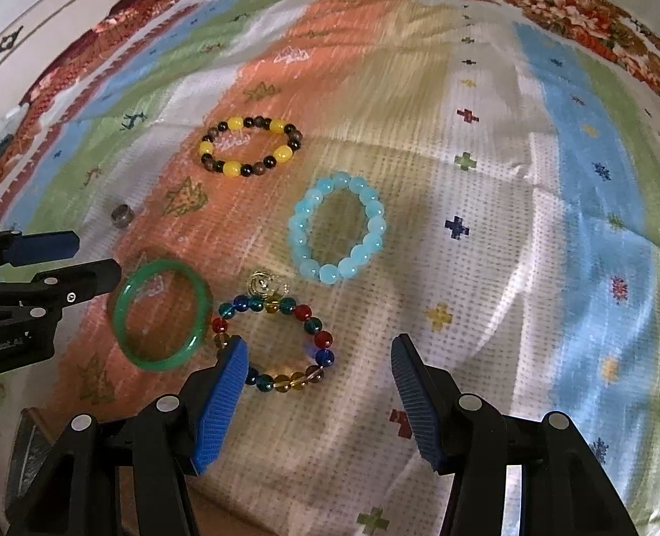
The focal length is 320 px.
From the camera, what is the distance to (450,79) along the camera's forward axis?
9.78 inches

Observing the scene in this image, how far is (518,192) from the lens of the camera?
0.616ft

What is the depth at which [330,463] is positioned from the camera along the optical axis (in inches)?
5.37

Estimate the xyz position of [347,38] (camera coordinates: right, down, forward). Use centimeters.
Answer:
(2.2, -27.1, 29.9)

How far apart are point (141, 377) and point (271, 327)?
0.301 ft

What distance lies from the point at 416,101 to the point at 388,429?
0.25 m

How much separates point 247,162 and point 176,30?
0.43 meters

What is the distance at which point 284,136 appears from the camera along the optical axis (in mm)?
233

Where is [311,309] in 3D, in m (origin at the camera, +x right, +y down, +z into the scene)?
(-0.010, 0.023, 0.173)

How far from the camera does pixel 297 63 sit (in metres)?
0.28

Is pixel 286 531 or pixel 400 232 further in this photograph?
pixel 400 232

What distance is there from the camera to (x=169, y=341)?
0.17 meters

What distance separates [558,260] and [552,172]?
7.8cm

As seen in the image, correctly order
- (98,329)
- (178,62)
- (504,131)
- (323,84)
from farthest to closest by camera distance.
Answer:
(178,62) → (323,84) → (504,131) → (98,329)

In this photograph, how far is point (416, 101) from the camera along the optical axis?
0.768 ft

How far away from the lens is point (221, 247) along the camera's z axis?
0.19 meters

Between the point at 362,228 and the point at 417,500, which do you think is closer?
the point at 417,500
